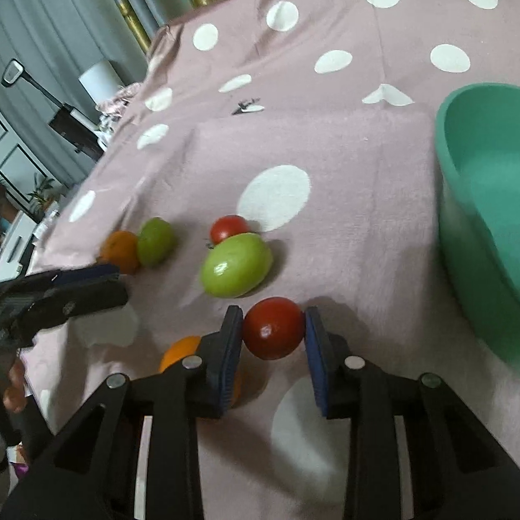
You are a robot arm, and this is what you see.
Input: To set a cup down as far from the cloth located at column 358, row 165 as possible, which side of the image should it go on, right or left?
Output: left
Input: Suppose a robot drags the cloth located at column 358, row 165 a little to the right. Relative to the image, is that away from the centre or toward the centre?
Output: away from the centre
